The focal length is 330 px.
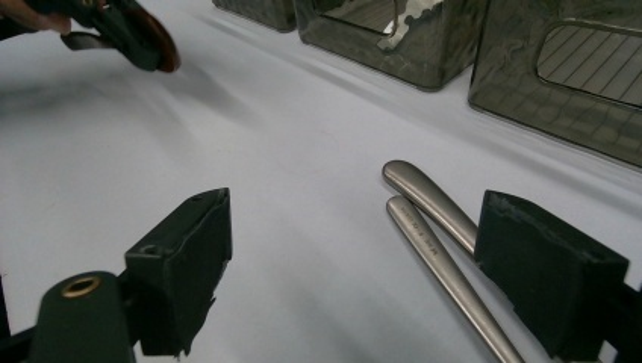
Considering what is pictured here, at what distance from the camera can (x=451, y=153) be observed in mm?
184

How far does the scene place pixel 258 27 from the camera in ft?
1.126

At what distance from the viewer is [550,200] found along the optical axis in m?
0.155

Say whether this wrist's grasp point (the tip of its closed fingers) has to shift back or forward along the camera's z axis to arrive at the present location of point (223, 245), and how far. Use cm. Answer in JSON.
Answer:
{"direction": "back", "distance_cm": 2.3}

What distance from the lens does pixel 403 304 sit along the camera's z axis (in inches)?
5.22

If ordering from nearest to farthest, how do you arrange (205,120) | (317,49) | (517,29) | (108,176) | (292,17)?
(517,29) → (108,176) → (205,120) → (317,49) → (292,17)

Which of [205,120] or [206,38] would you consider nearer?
[205,120]

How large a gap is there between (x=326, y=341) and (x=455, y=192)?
95 millimetres

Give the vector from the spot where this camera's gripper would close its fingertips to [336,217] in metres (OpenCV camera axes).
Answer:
(-0.001, 0.011, 0.055)

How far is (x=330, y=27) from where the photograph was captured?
10.29 inches

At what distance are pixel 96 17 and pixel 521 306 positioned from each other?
0.869 ft

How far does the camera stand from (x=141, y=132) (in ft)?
0.807

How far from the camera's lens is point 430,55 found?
0.207m

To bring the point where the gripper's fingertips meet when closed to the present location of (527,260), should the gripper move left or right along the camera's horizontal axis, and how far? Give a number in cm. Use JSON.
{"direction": "right", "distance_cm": 3.6}

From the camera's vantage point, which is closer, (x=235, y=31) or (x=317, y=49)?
(x=317, y=49)

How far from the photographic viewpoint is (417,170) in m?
0.174

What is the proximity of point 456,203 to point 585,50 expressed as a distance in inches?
6.71

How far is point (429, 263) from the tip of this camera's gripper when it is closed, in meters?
0.055

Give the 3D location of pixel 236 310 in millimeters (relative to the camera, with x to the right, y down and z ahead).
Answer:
(-36, 56, 142)

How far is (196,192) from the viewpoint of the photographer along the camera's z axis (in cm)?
19.4

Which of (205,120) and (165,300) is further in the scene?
(205,120)

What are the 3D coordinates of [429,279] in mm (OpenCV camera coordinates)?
(46, 41, 138)

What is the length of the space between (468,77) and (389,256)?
0.151 m

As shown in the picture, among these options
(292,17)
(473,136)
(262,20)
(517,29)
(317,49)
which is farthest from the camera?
(262,20)

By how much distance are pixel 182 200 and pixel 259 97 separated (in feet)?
0.339

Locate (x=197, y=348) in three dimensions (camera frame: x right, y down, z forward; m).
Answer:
(-0.050, 0.068, 0.133)
